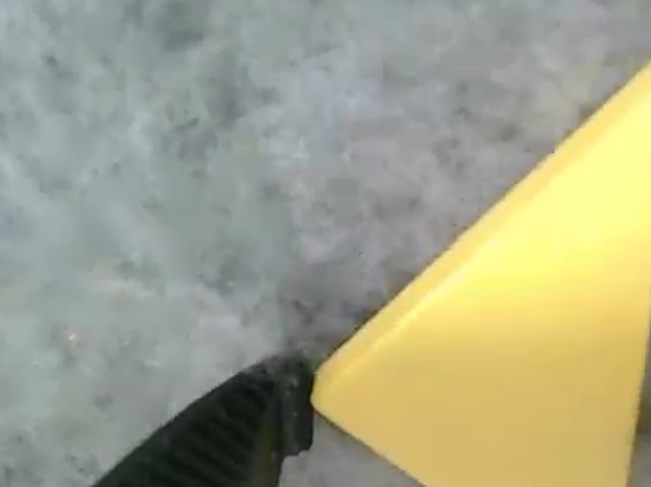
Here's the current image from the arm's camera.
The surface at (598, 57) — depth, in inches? 3.5 in
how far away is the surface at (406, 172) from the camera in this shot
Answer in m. 0.100 m
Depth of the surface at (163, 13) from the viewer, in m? 0.095 m
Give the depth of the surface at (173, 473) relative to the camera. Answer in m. 0.092 m
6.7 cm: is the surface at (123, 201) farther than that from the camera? yes
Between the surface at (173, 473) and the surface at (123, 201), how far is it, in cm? 4.3 cm
